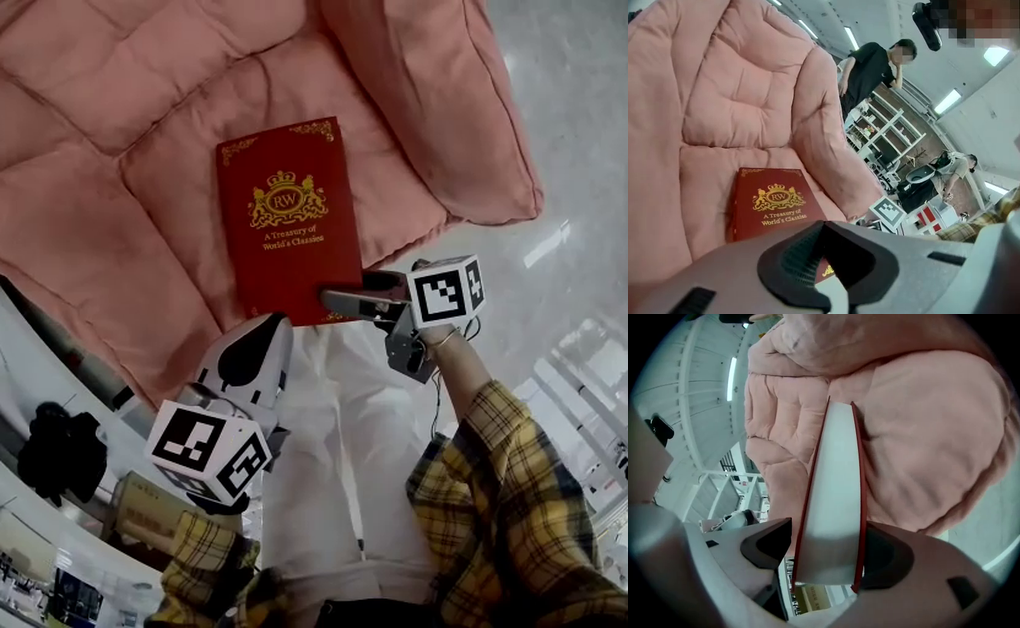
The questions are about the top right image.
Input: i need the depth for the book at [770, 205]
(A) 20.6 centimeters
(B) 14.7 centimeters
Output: A
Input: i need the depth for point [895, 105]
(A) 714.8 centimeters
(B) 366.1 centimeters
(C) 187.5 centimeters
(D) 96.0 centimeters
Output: B
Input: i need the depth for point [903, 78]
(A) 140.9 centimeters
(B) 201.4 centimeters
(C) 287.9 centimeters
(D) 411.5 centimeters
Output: C
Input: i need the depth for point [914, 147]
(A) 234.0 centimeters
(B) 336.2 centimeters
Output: B
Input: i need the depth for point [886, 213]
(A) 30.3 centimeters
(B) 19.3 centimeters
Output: B
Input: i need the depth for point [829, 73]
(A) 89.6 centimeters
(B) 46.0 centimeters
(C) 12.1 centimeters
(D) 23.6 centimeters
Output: B
